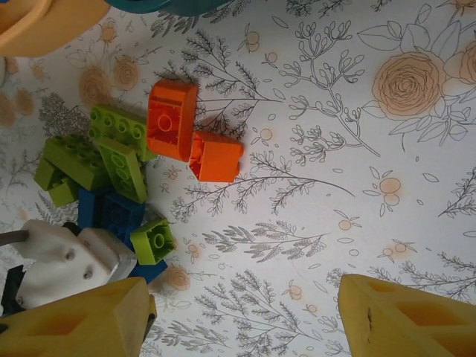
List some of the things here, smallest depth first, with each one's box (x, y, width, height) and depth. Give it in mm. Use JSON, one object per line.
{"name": "orange toy block", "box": [189, 131, 55, 51], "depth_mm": 213}
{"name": "orange toy block", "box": [147, 80, 51, 82], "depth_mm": 218}
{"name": "green toy block", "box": [89, 105, 68, 56], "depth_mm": 245}
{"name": "green toy block", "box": [97, 138, 50, 66], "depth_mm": 247}
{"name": "green toy block", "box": [130, 219, 45, 47], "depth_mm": 260}
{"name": "green toy block", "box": [44, 135, 67, 55], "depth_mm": 265}
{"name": "blue toy block", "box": [100, 192, 45, 59], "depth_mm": 269}
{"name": "blue toy block", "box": [129, 260, 38, 24], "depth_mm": 273}
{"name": "green toy block", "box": [48, 177, 32, 31], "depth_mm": 276}
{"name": "green toy block", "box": [34, 156, 33, 35], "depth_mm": 281}

